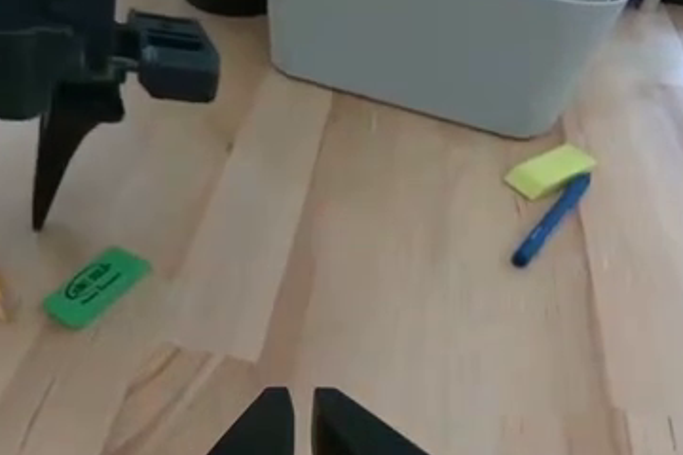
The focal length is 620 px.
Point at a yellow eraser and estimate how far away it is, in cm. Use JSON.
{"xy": [545, 171], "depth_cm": 32.4}
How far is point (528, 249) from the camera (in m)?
0.29
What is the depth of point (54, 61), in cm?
17.3
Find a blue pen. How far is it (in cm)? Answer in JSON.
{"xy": [579, 186], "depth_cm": 31.9}
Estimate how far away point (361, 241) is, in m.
0.30
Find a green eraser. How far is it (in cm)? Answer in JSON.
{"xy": [114, 272], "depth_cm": 27.2}
